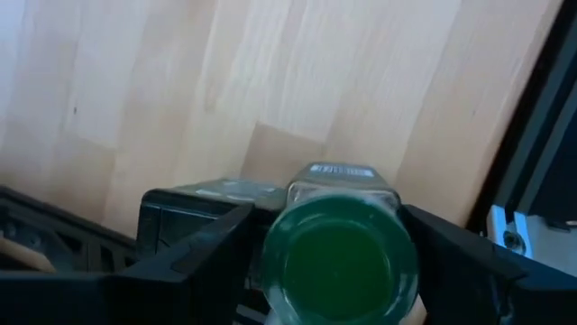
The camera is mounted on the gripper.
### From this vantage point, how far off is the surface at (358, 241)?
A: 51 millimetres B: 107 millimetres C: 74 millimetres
C: 74 millimetres

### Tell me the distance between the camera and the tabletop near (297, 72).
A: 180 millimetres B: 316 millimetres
A: 180 millimetres

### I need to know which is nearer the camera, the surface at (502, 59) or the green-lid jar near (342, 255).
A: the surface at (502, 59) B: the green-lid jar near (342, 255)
B: the green-lid jar near (342, 255)

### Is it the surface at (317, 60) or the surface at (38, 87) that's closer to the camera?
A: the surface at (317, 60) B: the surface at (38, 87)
A: the surface at (317, 60)

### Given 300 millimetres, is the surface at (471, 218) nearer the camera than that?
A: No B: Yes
B: Yes

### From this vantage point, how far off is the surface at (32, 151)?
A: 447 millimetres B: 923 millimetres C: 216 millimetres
C: 216 millimetres

